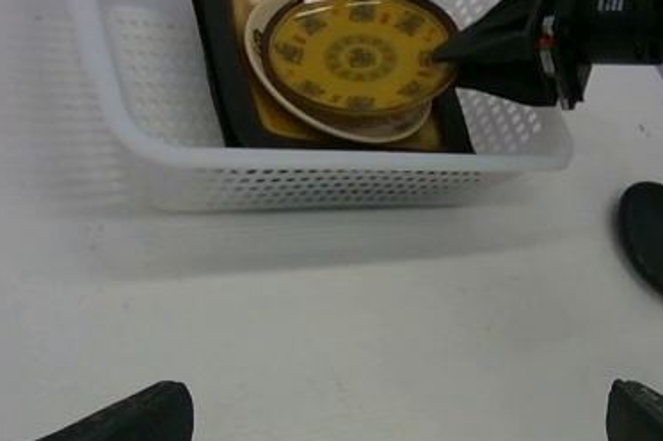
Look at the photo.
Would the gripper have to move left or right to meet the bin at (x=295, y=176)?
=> Left.
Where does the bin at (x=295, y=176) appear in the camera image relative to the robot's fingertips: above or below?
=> Above.
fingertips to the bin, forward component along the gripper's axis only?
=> 0.269 metres.
